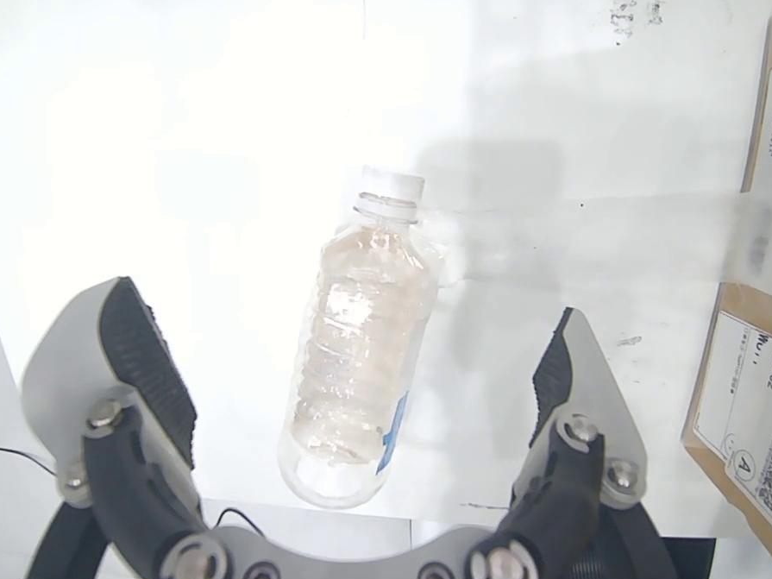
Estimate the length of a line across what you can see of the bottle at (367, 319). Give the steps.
Real size ≈ 18.4 cm
Endpoints: (326, 506), (400, 175)
Size in the image = √((400 − 326)² + (506 − 175)²) = 339 px
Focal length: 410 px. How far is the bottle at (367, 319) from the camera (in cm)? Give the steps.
Depth = focal length × real size ÷ size in the image = 410 × 18.4 ÷ 339 = 22.3 cm
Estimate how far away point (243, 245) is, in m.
0.250
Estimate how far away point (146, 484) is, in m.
0.072
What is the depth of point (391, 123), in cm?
21.6
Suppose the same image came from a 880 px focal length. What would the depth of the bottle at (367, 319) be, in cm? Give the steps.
Depth = focal length × real size ÷ size in the image = 880 × 18.4 ÷ 339 = 47.8 cm
